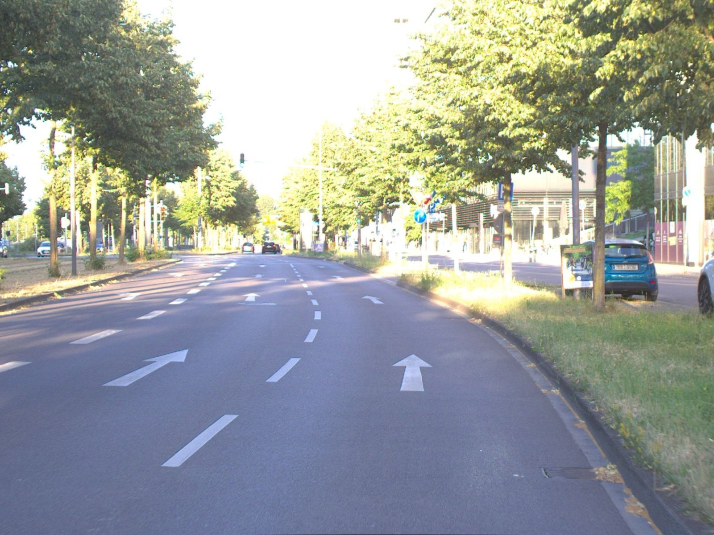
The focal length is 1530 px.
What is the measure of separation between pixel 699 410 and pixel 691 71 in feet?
15.7

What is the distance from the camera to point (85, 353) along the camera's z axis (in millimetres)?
19641

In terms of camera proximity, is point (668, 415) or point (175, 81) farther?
point (175, 81)

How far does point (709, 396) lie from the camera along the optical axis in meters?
12.8

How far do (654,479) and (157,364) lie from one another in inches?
379

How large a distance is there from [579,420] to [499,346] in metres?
8.78

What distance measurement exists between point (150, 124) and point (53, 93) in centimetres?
1038

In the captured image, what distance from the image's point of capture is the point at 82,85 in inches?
1354

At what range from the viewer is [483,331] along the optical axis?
2549 cm

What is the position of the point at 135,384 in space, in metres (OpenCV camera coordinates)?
(-2.26, 1.18, 15.63)

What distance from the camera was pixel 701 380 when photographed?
1441cm

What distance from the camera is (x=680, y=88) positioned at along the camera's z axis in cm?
1562

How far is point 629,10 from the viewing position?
51.8ft

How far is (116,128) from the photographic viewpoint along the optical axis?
150 feet

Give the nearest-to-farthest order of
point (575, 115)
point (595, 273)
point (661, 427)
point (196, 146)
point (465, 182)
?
1. point (661, 427)
2. point (575, 115)
3. point (595, 273)
4. point (465, 182)
5. point (196, 146)

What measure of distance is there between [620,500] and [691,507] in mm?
1141

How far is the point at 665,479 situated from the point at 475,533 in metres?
1.56

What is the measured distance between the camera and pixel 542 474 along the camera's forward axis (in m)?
10.4

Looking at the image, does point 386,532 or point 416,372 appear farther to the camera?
point 416,372

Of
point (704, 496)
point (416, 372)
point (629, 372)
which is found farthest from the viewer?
point (416, 372)

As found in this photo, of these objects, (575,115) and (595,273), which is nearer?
(575,115)

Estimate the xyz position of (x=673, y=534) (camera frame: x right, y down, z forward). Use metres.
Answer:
(1.69, 1.41, 8.13)

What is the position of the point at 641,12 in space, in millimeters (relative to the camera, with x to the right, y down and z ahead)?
(2752, -2450, 14748)
